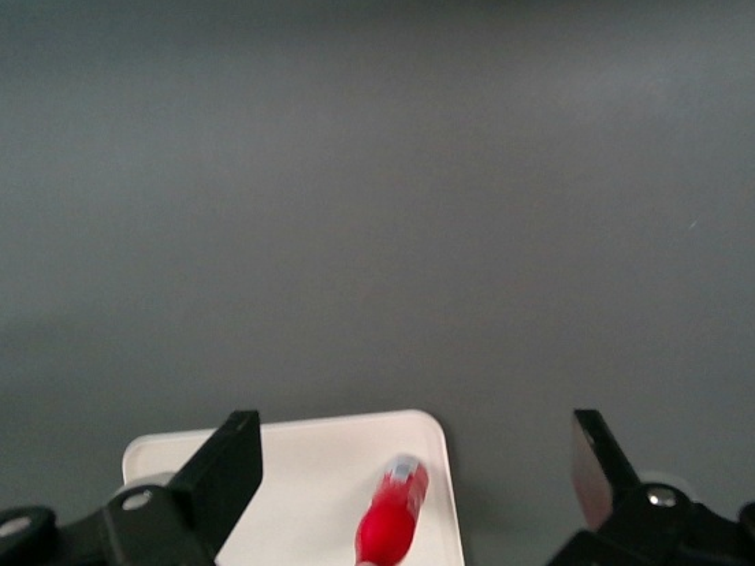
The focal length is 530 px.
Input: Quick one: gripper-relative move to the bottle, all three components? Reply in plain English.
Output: Reaching the bottle means the fingers travel 4.1 cm to the left, 24.4 cm down and 29.4 cm forward.
